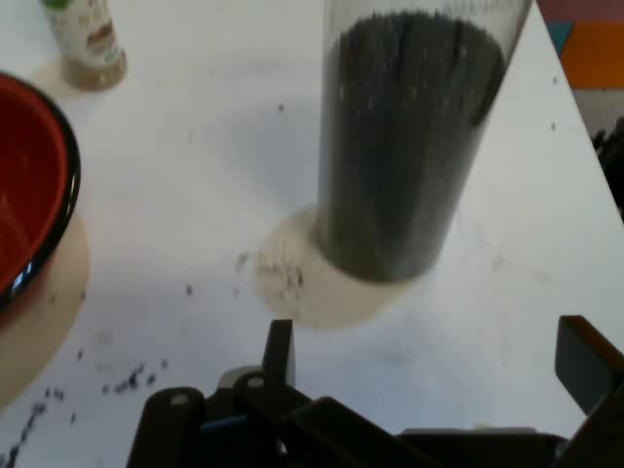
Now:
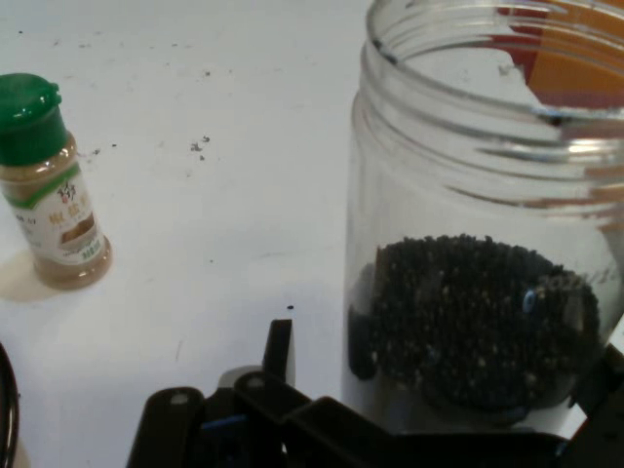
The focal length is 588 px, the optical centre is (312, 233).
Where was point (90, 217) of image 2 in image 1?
[109, 23]
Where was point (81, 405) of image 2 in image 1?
[115, 174]
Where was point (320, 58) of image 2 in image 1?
out of view
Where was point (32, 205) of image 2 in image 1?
[64, 5]
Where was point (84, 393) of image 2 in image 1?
[116, 166]
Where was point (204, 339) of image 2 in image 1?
[210, 131]
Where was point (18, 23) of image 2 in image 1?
out of view
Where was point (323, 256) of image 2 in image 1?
[309, 70]
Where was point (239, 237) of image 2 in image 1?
[236, 53]
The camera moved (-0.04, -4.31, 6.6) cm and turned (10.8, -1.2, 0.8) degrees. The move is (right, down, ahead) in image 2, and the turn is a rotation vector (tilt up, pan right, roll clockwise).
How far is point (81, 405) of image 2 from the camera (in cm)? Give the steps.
Match in image 1: (115, 174)
Lens distortion: small
Without the rotation = (115, 174) rotated by (-10.8, 1.2, -0.8) degrees = (129, 288)
Shift in y = 288 - 405 = -117 px
Pixels from centre = 288 - 233 = 55 px
Depth = (focal length × move down - pixels from centre × move ahead) / shift = (588 × (-4.31) - 55 × 6.6) / (-117) = (-2534.28 - 363) / (-117) = -2897.28 / (-117) = 24.8 cm
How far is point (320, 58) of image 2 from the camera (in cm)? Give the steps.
Match in image 1: out of view, so can't triangulate
Estimated depth ≈ 46.5 cm
